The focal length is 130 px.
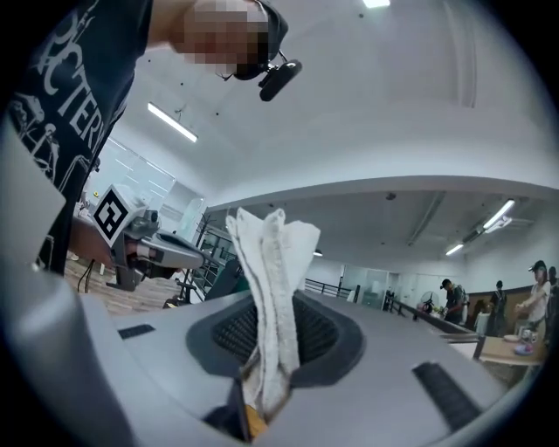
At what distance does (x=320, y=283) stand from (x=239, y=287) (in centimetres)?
486.2

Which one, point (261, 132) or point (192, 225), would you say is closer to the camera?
point (261, 132)

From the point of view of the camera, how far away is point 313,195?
151.0 centimetres

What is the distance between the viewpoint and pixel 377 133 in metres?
1.112

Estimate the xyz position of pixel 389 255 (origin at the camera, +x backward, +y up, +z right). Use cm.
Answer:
(-352.1, -108.5, 356.4)

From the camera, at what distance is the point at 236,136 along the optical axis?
266.3 centimetres

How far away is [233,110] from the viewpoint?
2094mm

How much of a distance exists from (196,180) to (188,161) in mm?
519

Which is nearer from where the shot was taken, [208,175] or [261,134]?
[261,134]

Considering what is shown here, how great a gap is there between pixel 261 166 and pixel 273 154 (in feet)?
1.014

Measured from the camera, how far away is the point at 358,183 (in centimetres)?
110.0

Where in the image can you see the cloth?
(272,261)

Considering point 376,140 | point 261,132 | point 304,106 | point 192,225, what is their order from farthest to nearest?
point 192,225 > point 261,132 > point 304,106 > point 376,140

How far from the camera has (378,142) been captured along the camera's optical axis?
3.499ft

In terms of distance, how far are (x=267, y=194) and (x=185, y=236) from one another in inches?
102.23

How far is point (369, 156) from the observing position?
1.076 meters

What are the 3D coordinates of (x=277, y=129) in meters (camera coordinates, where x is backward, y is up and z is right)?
(-2.306, 1.839, -0.051)

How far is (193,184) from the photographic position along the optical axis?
2.863 metres
